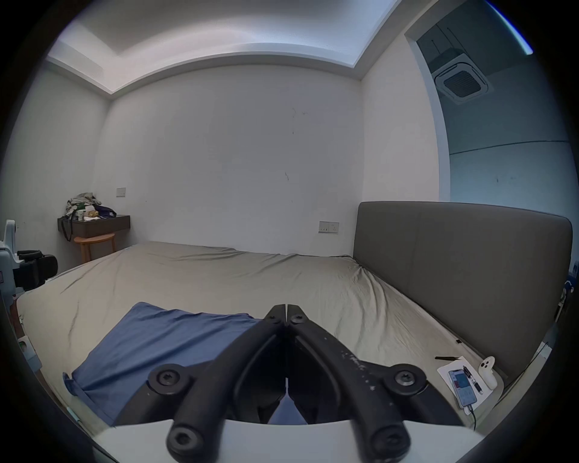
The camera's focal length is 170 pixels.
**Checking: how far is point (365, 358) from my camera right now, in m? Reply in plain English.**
The range from the camera to point (365, 358) is 0.38 m.

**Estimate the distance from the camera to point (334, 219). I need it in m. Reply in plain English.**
The z-distance from the camera to point (334, 219) is 1.43 m.

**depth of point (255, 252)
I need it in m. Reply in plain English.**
Point (255, 252) is at a depth of 1.41 m.

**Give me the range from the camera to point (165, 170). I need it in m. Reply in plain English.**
The camera depth at point (165, 170) is 1.24 m.

